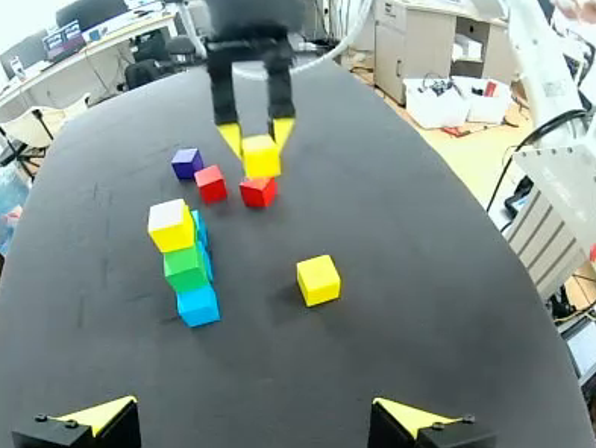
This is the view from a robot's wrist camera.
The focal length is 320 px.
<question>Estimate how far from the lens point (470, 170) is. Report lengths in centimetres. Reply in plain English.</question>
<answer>Point (470, 170) appears at a camera distance of 159.3 centimetres.</answer>
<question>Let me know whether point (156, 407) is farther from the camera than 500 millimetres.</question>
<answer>No</answer>
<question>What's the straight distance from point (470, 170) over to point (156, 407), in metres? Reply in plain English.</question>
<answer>As the crow flies, point (470, 170) to point (156, 407) is 1.817 metres.</answer>
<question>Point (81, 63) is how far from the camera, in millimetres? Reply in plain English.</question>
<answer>The distance between the lens and point (81, 63) is 2279 millimetres.</answer>
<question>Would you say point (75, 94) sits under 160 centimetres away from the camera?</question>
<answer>No</answer>
